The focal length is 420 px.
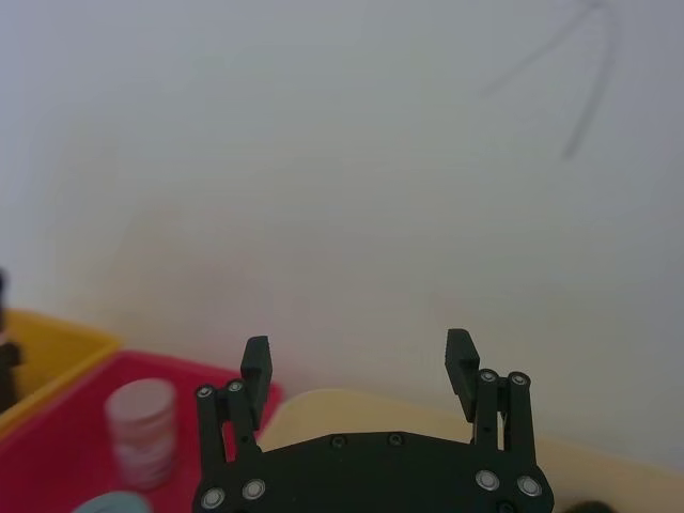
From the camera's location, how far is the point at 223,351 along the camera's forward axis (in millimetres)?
476

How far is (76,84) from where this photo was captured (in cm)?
40.5

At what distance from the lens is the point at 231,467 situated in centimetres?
10.6

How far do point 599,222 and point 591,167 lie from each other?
4.5 centimetres

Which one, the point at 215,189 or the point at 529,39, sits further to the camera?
the point at 215,189

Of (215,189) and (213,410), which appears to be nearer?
(213,410)

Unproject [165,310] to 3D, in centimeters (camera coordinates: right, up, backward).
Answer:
(-19.8, -6.1, -48.1)

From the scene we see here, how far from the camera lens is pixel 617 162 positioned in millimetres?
315

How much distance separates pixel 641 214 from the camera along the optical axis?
0.322m

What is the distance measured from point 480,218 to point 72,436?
1.297ft

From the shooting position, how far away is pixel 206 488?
0.101 metres

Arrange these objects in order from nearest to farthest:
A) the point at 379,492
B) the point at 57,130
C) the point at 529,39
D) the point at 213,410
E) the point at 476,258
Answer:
the point at 379,492 → the point at 213,410 → the point at 529,39 → the point at 476,258 → the point at 57,130

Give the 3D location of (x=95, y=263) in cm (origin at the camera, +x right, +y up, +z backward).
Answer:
(-28.3, -0.8, -48.9)

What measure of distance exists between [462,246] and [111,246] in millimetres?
378

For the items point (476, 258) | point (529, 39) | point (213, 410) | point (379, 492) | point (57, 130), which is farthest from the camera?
point (57, 130)

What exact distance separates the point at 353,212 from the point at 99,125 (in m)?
0.271

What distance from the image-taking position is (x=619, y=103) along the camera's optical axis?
30.1 cm

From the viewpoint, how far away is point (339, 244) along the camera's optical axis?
0.382m

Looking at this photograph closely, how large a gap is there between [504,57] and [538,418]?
325 mm

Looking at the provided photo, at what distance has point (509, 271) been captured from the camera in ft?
1.174

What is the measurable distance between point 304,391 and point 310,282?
0.449 feet

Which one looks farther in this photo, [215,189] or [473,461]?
[215,189]

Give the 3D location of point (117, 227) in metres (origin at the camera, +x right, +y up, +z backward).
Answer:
(-0.242, 0.033, -0.460)
